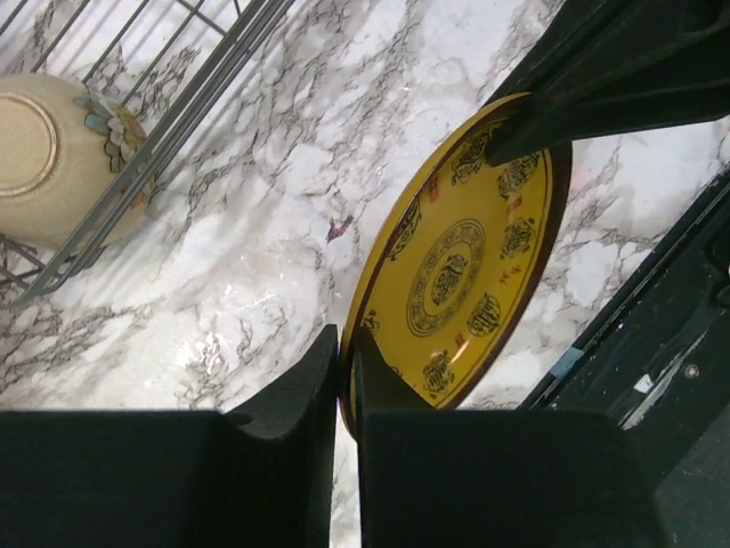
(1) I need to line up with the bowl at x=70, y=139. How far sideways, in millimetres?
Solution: left 161 millimetres
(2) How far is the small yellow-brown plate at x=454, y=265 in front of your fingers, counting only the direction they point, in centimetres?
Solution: 4.8 centimetres
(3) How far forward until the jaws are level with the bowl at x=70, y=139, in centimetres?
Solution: 13.8 centimetres
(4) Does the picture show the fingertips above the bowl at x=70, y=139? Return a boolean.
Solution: false
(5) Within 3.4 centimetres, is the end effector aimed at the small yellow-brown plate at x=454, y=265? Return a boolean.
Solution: false
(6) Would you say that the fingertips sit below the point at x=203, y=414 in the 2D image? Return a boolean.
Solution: false
